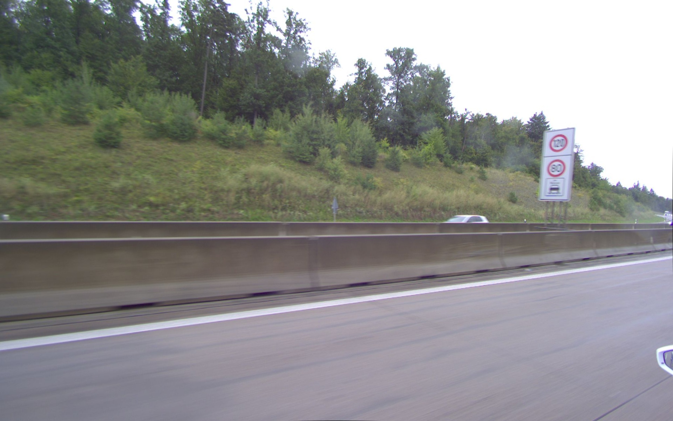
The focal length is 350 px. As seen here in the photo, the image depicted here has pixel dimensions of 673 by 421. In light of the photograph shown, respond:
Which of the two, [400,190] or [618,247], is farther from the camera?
[400,190]

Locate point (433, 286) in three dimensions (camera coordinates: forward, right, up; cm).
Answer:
(732, 200, -149)

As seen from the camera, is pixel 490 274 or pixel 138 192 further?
pixel 138 192

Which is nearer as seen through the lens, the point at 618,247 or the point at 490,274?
the point at 490,274

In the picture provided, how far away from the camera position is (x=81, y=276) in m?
5.06

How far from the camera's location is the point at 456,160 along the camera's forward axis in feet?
195

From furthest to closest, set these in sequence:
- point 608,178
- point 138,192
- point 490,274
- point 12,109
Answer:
point 12,109 > point 138,192 > point 608,178 > point 490,274

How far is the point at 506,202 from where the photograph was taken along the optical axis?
15477mm

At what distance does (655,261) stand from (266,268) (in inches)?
536

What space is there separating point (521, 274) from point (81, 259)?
9.40 metres

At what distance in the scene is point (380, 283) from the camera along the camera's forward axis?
7.58 metres

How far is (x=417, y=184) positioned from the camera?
155 ft

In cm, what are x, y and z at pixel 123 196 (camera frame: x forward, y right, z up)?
(2600, -1624, 117)

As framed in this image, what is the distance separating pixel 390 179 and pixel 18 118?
3833 cm

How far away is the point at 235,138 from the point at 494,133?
3080 cm

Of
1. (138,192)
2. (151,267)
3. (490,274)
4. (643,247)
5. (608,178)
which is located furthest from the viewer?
(138,192)

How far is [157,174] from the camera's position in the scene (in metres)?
29.5

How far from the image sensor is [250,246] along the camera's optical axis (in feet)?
20.5

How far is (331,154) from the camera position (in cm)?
4364

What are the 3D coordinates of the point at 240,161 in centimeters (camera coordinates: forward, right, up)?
(3600, -1025, 514)

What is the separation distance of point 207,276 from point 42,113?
38034mm

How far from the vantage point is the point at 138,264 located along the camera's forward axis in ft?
17.7

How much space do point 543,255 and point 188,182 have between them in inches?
1085
